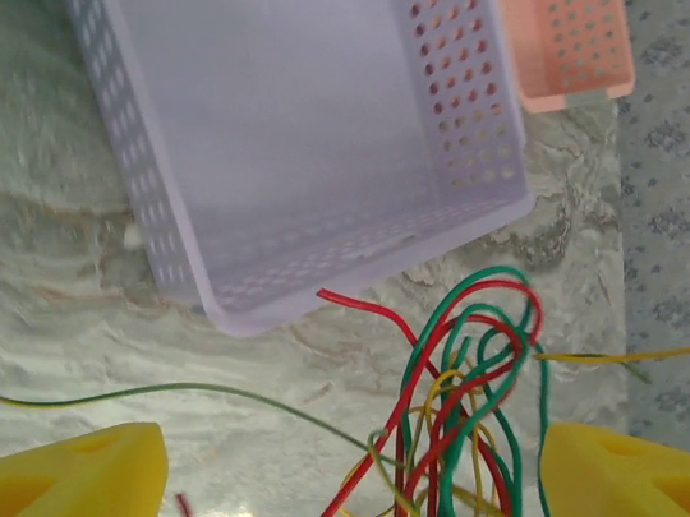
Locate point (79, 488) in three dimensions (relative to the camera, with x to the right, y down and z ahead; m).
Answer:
(-0.036, 0.031, 0.067)

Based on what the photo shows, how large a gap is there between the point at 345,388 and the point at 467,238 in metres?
0.131

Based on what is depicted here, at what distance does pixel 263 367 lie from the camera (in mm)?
304

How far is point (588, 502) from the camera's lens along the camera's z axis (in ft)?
0.252

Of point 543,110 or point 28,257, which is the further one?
point 543,110

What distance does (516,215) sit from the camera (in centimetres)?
33.6

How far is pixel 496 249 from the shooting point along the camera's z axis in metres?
0.458

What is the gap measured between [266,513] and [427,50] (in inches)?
13.48

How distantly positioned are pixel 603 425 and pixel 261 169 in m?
0.501

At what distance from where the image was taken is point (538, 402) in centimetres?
48.8

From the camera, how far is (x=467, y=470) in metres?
0.415

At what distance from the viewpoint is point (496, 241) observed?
45.9 centimetres

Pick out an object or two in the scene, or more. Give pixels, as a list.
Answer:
- loose strand (123, 393)

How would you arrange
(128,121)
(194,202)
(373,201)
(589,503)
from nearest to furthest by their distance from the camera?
(589,503) < (128,121) < (194,202) < (373,201)

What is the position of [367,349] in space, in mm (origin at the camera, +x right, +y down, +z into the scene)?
(16, 64, 356)

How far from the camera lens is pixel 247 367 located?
29.8cm

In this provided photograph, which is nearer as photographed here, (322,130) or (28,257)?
(28,257)

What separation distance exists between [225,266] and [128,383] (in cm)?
8.2
